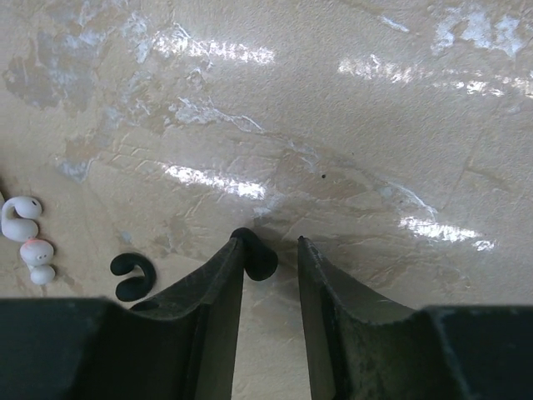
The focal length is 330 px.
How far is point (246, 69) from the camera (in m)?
0.143
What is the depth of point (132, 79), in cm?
15.9
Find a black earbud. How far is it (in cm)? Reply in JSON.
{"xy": [132, 289], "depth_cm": 18.0}
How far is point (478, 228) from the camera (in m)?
0.132
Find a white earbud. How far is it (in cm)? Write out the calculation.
Location: (19, 229)
Edges: (19, 241), (22, 197)
Span in the image = √((22 − 19)² + (241 − 197)²) = 44 px
True span ≈ 2.6 cm
Distance from the camera = focal length × true span ÷ span in the image = 330 × 2.6 ÷ 44 = 19.5 cm
